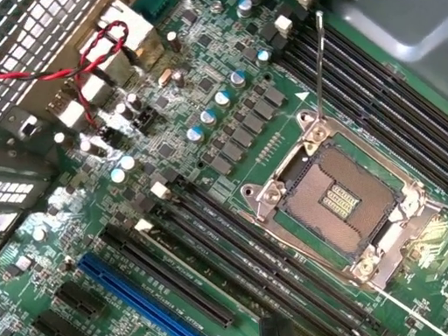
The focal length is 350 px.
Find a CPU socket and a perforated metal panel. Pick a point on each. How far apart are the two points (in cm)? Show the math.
CPU socket: at (342, 202), depth ≈ 20.8 cm
Perforated metal panel: at (31, 30), depth ≈ 14.6 cm
Difference in the image plane ≈ 16.7 cm
Depth difference = 20.8 - 14.6 = 6.2 cm
Total distance = √(difference in the image plane² + depth difference²) = √(16.7² + 6.2²) = 17.8 cm
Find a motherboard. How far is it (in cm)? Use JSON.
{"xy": [233, 161], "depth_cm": 20.5}
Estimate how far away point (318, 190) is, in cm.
20.5
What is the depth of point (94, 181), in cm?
20.2
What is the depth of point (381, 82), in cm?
20.9
